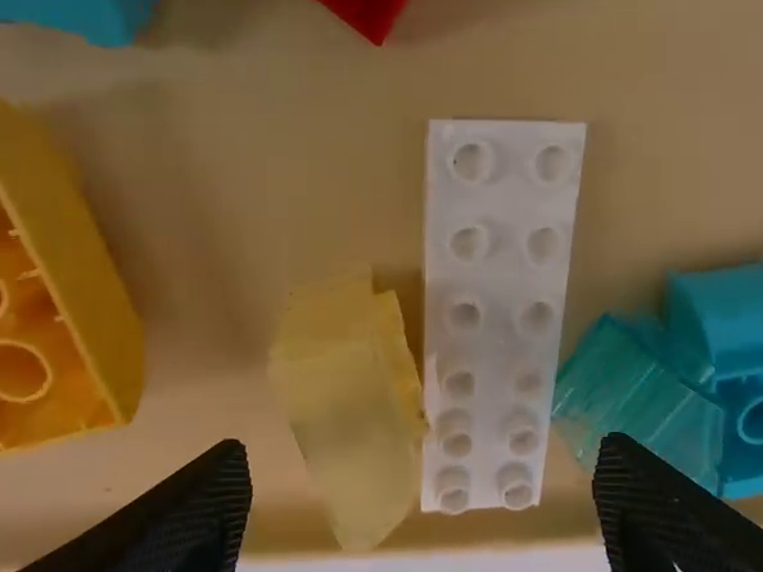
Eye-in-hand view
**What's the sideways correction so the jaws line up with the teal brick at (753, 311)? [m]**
Close to 0.07 m to the right.

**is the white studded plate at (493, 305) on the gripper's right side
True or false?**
true

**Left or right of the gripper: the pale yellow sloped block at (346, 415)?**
The answer is left.

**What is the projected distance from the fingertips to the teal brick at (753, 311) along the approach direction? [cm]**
3 cm in the pointing direction.

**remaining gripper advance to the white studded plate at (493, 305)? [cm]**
About 3 cm, forward only.

